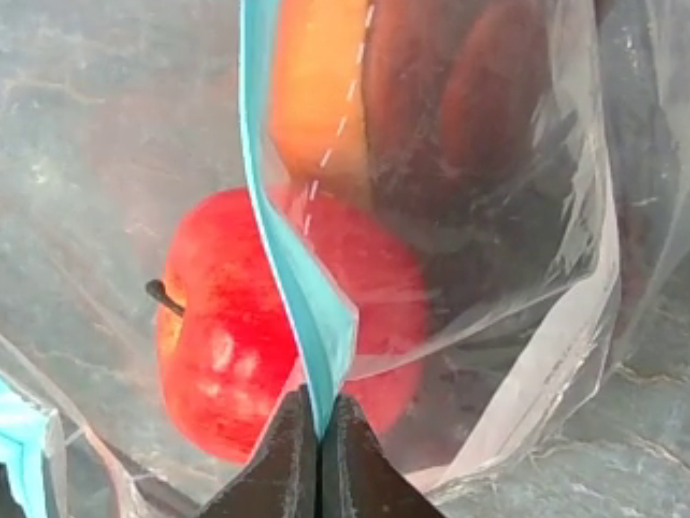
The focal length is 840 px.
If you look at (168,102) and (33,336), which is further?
(33,336)

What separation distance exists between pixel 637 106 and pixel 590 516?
16.7 cm

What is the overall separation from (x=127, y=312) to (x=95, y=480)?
10.2 centimetres

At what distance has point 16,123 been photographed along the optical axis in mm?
484

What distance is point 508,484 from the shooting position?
36.1 centimetres

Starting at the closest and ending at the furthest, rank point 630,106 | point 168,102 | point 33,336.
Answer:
point 630,106 → point 168,102 → point 33,336

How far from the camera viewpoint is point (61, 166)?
0.469 meters

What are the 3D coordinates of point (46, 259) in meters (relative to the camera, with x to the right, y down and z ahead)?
(-0.172, 0.000, 0.482)

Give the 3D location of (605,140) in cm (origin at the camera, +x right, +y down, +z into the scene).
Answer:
(10.1, -4.5, 32.8)

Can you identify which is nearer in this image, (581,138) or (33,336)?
(581,138)

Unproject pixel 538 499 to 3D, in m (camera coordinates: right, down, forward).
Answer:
(0.083, 0.103, 0.355)

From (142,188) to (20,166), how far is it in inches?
3.67

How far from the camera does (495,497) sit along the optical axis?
14.36 inches

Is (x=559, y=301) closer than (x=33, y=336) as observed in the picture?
Yes

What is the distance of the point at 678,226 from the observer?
0.320m

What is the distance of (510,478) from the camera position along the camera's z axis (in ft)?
1.183

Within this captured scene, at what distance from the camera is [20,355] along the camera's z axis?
0.494m

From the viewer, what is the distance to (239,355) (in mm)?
225

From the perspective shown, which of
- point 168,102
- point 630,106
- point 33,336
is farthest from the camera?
point 33,336

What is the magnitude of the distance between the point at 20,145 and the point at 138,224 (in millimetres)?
98

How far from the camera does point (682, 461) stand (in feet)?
1.070

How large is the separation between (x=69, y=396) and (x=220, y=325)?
11.23 inches

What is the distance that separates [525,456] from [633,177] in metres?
0.124
